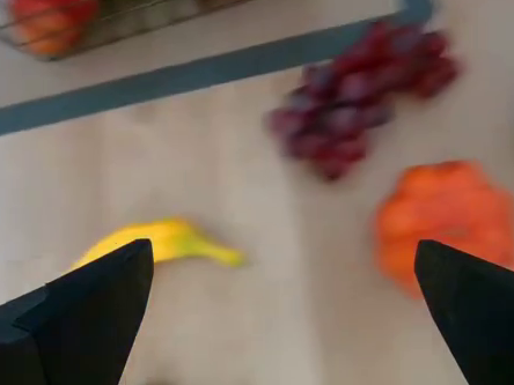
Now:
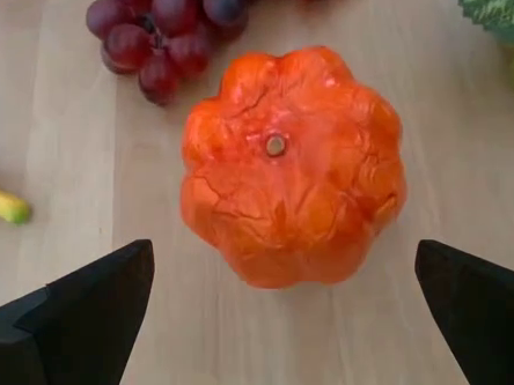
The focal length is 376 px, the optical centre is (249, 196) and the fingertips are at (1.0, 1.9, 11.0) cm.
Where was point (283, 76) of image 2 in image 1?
[442, 180]
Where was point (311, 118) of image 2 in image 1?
[469, 210]
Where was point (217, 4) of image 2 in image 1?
[372, 116]
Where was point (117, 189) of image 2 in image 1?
[302, 238]
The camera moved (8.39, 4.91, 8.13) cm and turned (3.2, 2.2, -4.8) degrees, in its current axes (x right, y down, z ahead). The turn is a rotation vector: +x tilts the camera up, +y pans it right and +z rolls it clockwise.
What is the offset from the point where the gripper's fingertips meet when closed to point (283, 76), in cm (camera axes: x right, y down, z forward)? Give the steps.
Match in image 1: (442, 180)
Lens distortion: small
Corrected for the turn = (442, 180) rotated by (-3.2, -2.2, 4.8) degrees = (424, 216)
Shift in x = 424 - 283 = 141 px
Pixels from centre = 424 - 249 = 175 px
Depth = (focal length · move right - pixels from centre · move ahead) / shift = (376 · 8.39 - 175 · 8.13) / 141 = (3154.64 - 1422.75) / 141 = 1731.89 / 141 = 12.3 cm
Right of the camera = (x - centre x) · depth / focal length = (283 - 249) · 12.3 / 376 = 1.1 cm
Down from the camera = (y - centre y) · depth / focal length = (76 - 196) · 12.3 / 376 = -3.9 cm
Offset = (right, down, depth) - fingertips = (1.1, -3.9, 12.3) - (1.0, 1.9, 11.0) = (0.1, -5.8, 1.3) cm
Between the fingers? no
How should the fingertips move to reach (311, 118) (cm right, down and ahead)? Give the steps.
Match in image 1: (469, 210)
Lens distortion: small
Corrected for the turn = (469, 210) rotated by (-3.2, -2.2, 4.8) degrees = (448, 248)
Shift in x = 448 - 311 = 137 px
Pixels from centre = 448 - 249 = 199 px
Depth = (focal length · move right - pixels from centre · move ahead) / shift = (376 · 8.39 - 199 · 8.13) / 137 = (3154.64 - 1617.87) / 137 = 1536.77 / 137 = 11.2 cm
Right of the camera = (x - centre x) · depth / focal length = (311 - 249) · 11.2 / 376 = 1.8 cm
Down from the camera = (y - centre y) · depth / focal length = (118 - 196) · 11.2 / 376 = -2.3 cm
Offset = (right, down, depth) - fingertips = (1.8, -2.3, 11.2) - (1.0, 1.9, 11.0) = (0.8, -4.2, 0.2) cm
Between the fingers? no
